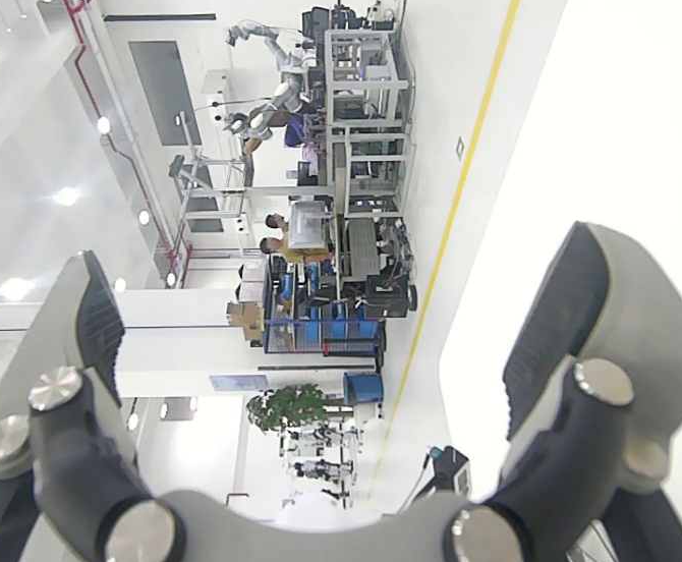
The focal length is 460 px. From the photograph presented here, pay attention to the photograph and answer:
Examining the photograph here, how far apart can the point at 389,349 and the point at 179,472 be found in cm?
410.8

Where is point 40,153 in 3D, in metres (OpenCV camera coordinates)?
(-3.576, -1.534, 5.006)

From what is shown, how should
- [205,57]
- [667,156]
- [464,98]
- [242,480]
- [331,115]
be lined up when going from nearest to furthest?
1. [667,156]
2. [464,98]
3. [331,115]
4. [205,57]
5. [242,480]

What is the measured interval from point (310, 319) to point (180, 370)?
6.146 feet

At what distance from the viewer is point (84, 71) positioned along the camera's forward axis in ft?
18.45

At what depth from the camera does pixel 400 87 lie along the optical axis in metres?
3.83

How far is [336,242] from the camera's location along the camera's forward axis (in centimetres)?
476.3

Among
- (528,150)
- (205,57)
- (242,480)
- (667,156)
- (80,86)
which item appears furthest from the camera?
(242,480)

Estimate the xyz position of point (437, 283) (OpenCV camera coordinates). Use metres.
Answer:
(0.751, -0.017, 3.692)

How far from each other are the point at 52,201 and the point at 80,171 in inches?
24.24

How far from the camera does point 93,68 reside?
5652 millimetres

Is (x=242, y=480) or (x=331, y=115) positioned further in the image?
(x=242, y=480)

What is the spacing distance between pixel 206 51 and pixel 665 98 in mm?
7159

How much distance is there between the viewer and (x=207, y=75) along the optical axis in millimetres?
6365

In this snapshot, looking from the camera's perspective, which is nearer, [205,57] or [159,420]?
[205,57]

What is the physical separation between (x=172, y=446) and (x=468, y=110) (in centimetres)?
689.5

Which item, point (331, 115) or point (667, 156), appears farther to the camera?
point (331, 115)

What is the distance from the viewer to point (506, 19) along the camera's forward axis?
212.2cm

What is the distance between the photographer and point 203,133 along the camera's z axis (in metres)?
6.53

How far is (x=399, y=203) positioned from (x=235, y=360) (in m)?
2.89

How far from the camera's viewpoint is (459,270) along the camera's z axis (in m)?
3.11

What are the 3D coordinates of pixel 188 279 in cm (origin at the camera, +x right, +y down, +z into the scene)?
(-248.1, -8.3, 726.2)

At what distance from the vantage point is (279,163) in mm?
5108
